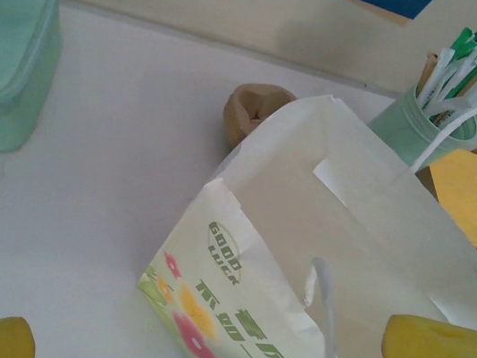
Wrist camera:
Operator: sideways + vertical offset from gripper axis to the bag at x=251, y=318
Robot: right 1.0in, down 2.8in
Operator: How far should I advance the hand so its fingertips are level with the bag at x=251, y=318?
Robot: roughly 3.2in
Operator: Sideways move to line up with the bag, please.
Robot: right 1.0in
